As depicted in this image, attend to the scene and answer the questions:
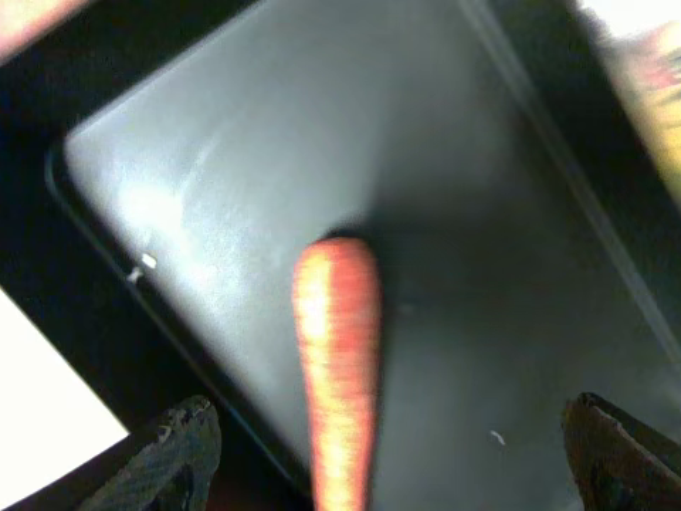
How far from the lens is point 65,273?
16.4 centimetres

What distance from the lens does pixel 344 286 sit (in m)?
0.160

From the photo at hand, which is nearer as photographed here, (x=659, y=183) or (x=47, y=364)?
(x=659, y=183)

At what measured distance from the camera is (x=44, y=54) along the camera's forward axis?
14.0 cm

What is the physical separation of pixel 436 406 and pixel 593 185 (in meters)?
0.111

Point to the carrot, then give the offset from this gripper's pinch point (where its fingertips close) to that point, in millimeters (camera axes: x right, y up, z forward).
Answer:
(335, 371), offset (-10, -7, 71)

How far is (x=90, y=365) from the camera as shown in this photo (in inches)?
5.90

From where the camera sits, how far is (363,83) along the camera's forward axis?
0.171m

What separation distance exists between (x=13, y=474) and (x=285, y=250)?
0.463 feet

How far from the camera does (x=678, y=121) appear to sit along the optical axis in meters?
0.164

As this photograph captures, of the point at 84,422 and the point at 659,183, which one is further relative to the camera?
the point at 84,422

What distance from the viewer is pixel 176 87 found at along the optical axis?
0.173 meters

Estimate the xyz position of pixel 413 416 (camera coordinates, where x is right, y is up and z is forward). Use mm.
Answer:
(31, -68, 191)

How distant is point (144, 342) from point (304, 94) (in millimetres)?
108

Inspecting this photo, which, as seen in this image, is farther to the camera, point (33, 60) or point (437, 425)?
point (437, 425)

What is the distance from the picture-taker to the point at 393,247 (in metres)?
0.180

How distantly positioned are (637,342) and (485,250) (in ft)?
0.264

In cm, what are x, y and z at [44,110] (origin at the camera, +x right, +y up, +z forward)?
(-9.6, 4.8, 16.0)
